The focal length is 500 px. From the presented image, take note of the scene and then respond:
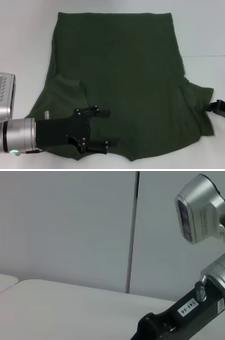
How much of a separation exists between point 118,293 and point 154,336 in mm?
341

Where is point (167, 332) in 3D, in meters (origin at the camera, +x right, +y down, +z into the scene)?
(0.054, 0.074, 0.488)

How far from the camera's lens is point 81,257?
0.850 m

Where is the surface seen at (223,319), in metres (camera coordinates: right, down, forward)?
(0.165, 0.096, 0.743)

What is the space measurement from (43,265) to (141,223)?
18.8cm

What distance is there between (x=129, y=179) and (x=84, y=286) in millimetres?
198

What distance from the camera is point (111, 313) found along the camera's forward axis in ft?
2.422

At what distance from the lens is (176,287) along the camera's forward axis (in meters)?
0.816

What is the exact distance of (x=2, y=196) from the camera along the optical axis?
862 millimetres

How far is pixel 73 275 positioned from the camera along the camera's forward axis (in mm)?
860

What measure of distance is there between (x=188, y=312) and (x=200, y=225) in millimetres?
117

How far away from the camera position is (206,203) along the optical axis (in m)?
0.551

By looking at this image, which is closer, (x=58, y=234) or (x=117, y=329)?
(x=117, y=329)

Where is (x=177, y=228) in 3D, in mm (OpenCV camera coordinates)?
(103, -42, 793)

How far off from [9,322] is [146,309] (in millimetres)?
201

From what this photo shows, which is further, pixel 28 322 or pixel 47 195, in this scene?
pixel 47 195

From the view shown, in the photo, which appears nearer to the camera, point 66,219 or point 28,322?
point 28,322

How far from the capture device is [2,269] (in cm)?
89.5

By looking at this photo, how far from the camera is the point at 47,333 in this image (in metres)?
0.659

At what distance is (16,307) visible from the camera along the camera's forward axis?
740 mm

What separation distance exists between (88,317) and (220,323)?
190 millimetres
